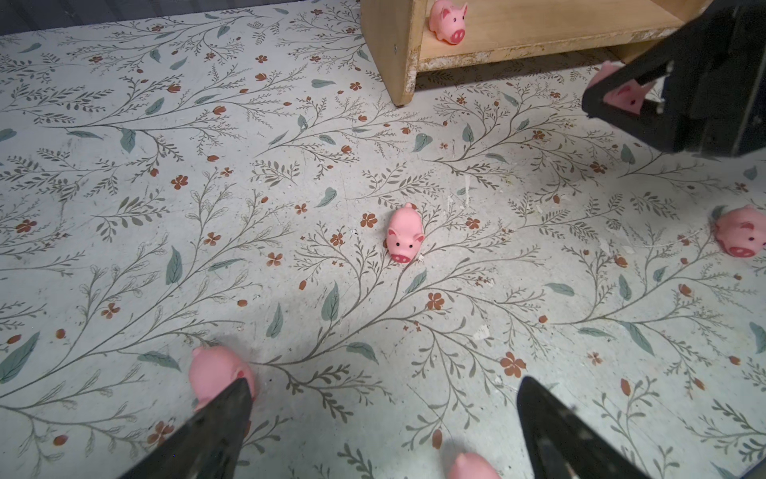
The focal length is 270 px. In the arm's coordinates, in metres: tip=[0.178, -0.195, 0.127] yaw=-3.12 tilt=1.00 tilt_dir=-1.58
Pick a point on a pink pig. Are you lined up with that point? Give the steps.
Pink pig: at (405, 236)
Where the gripper would land if lowered vertically: (373, 403)
Gap right in the image ≈ 0.026 m
Gap up in the image ≈ 0.115 m
Image right, in the arm's axes = (cos(yaw), sin(yaw)) = (cos(-3.12), sin(-3.12)) = (-1.000, -0.022)
Image up, in the arm's axes = (-sin(yaw), cos(yaw)) = (0.022, -1.000)
Move = gap right × image right + gap up × image up = 0.026 × (-1.000, -0.022) + 0.115 × (0.022, -1.000) = (-0.023, -0.116) m
New position = tip + move = (0.178, -0.195) + (-0.023, -0.116) = (0.155, -0.311) m
Length of the move = √((-0.023)² + (-0.116)²) = 0.118 m
Lined up (within 0.02 m)? 0.118 ≥ 0.02, so no
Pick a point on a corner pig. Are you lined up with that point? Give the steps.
Corner pig: at (219, 366)
Where the gripper would land if lowered vertically: (373, 403)
Gap right in the image ≈ -0.102 m
Gap up in the image ≈ 0.019 m
Image right, in the arm's axes = (cos(yaw), sin(yaw)) = (cos(-3.12), sin(-3.12)) = (-1.000, -0.022)
Image up, in the arm's axes = (-sin(yaw), cos(yaw)) = (0.022, -1.000)
Move = gap right × image right + gap up × image up = -0.102 × (-1.000, -0.022) + 0.019 × (0.022, -1.000) = (0.102, -0.017) m
New position = tip + move = (0.178, -0.195) + (0.102, -0.017) = (0.280, -0.212) m
Length of the move = √(0.102² + (-0.017)²) = 0.103 m
Lined up (within 0.02 m)? 0.103 ≥ 0.02, so no
